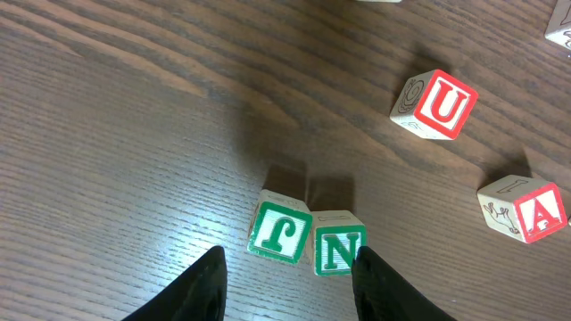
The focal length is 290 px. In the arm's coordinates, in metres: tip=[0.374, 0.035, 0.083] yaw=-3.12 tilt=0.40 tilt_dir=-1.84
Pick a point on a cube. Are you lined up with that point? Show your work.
Cube: pixel (280, 226)
Going straight down, the gripper lands at: (271, 215)
Gap right in the picture ≈ 0.005 m
Gap up in the picture ≈ -0.006 m
Picture right, in the arm's axes = (cos(yaw), sin(yaw)) = (cos(-3.12), sin(-3.12)) = (-1.000, -0.022)
Picture up, in the arm's axes = (-sin(yaw), cos(yaw)) = (0.022, -1.000)
Move = gap right · picture right + gap up · picture up = 0.005 · (-1.000, -0.022) + (-0.006) · (0.022, -1.000) = (-0.005, 0.006) m
Target = tip + move = (0.374, 0.035) + (-0.005, 0.006) = (0.369, 0.041) m
Distance to move = √((-0.005)² + 0.006²) = 0.008 m
Lined up (within 0.02 m)? 0.008 < 0.02, so yes
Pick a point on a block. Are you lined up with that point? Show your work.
Block: pixel (433, 107)
Going straight down, the gripper lands at: (271, 215)
Gap right in the picture ≈ 0.089 m
Gap up in the picture ≈ 0.059 m
Picture right, in the arm's axes = (cos(yaw), sin(yaw)) = (cos(-3.12), sin(-3.12)) = (-1.000, -0.022)
Picture up, in the arm's axes = (-sin(yaw), cos(yaw)) = (0.022, -1.000)
Move = gap right · picture right + gap up · picture up = 0.089 · (-1.000, -0.022) + 0.059 · (0.022, -1.000) = (-0.088, -0.061) m
Target = tip + move = (0.374, 0.035) + (-0.088, -0.061) = (0.286, -0.026) m
Distance to move = √((-0.088)² + (-0.061)²) = 0.107 m
Lined up (within 0.02 m)? 0.107 ≥ 0.02, so no
